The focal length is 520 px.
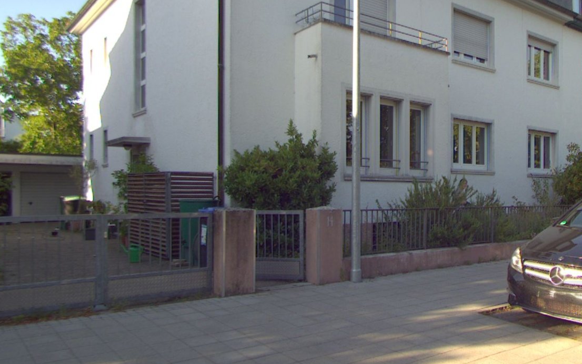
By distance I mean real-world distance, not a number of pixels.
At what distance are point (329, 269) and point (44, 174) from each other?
2060cm

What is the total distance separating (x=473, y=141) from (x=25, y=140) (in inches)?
1350

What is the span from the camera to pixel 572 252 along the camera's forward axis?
5.22 m

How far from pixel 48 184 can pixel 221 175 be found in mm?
17496

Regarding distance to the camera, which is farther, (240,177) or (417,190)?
(417,190)

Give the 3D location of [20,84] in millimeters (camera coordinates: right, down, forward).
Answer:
(-15363, -5407, 32563)

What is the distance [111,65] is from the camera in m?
17.8

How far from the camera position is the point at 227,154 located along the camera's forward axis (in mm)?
10734

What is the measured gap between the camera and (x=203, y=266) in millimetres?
7293

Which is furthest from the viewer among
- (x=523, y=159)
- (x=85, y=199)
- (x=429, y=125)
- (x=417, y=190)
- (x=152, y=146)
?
(x=85, y=199)

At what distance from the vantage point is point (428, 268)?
9054mm

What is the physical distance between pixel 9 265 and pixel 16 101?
2583 cm

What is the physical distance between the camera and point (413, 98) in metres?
12.0

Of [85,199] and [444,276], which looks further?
[85,199]

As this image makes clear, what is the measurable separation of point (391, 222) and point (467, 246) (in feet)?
5.07

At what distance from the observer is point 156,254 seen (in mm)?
11205

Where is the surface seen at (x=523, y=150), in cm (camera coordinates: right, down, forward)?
(749, -96, 1605)

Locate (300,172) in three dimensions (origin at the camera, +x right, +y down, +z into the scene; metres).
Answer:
(0.20, -0.16, 9.55)

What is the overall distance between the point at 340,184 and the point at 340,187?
0.06 metres

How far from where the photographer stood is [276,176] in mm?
9418

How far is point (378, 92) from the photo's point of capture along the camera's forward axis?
37.2ft

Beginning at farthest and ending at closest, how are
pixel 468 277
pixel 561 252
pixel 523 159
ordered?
pixel 523 159 > pixel 468 277 > pixel 561 252

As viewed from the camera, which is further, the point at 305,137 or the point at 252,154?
the point at 305,137
